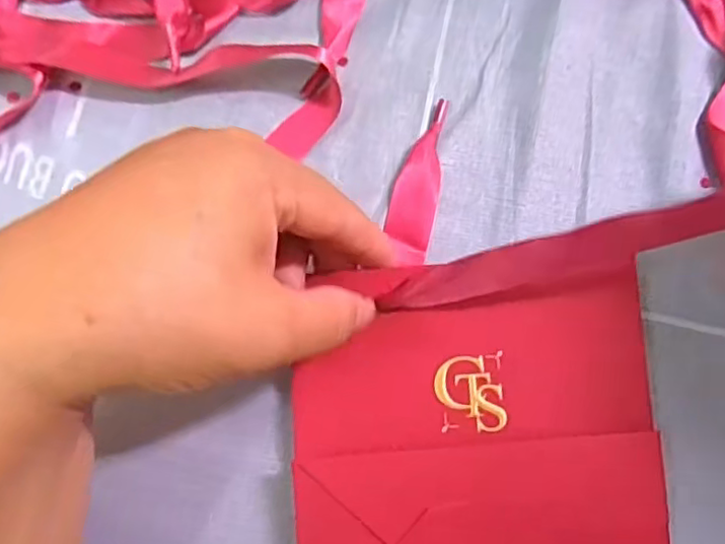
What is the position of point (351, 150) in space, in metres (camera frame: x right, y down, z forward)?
(-0.003, -0.053, 0.297)

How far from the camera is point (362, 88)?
12.05 inches

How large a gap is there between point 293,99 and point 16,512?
19.7cm

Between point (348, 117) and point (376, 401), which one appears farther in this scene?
point (348, 117)

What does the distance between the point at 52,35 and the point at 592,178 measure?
0.251 metres

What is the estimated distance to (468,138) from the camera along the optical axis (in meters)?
0.294

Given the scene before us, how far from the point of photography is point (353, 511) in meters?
0.239

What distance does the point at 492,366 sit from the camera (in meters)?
0.252

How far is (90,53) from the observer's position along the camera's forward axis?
0.321 m

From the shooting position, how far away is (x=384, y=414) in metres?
0.251

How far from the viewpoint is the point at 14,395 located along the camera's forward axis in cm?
16.7

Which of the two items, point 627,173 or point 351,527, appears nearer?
point 351,527

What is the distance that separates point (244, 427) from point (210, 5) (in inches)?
7.60

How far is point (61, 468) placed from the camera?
202mm

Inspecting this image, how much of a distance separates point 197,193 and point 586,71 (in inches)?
7.74

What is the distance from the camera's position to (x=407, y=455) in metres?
0.247

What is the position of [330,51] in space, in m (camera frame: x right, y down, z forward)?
(-0.013, -0.100, 0.310)

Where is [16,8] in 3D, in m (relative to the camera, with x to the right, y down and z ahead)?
(-0.153, -0.117, 0.326)

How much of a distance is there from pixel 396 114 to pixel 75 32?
15.2 centimetres

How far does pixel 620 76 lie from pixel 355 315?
172 mm

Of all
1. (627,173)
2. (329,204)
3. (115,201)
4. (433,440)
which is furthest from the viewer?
(627,173)

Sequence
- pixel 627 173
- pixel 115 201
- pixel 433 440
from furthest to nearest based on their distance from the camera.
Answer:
pixel 627 173 → pixel 433 440 → pixel 115 201

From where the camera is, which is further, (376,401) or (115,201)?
(376,401)
